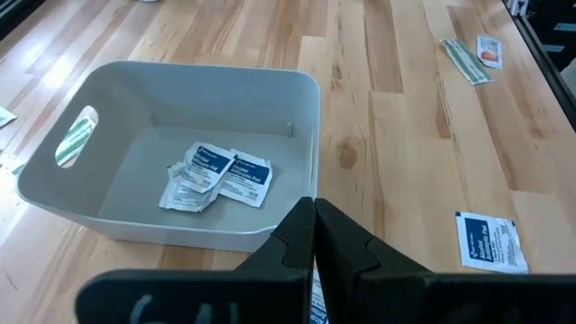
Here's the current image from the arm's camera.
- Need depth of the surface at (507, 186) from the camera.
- 28 centimetres
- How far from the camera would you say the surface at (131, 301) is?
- 3 centimetres
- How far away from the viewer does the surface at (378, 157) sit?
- 30 centimetres
